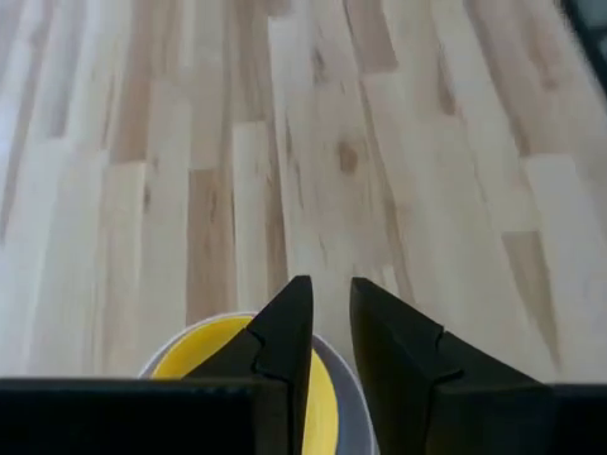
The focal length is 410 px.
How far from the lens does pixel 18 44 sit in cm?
49.3

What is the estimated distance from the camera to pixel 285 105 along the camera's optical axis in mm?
425

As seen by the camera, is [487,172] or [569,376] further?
[487,172]

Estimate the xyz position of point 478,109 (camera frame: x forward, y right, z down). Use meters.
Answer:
(0.405, 0.172, -0.116)

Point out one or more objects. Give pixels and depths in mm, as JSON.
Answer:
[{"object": "yellow bowl", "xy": [201, 341], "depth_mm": 259}]

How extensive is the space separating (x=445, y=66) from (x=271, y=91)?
185 mm

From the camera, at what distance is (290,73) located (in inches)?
17.42

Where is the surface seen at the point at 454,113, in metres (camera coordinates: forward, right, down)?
(0.406, 0.149, -0.113)

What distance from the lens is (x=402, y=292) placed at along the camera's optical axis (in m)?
0.336

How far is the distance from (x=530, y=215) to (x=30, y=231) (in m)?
0.458

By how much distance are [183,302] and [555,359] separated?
295 millimetres

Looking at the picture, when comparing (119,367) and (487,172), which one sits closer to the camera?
(119,367)

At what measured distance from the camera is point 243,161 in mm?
400

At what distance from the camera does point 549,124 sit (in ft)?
1.288

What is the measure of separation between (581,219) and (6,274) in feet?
1.678

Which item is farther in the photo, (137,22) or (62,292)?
(137,22)

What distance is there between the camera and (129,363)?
32.7 centimetres

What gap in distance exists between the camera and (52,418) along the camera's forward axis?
34mm
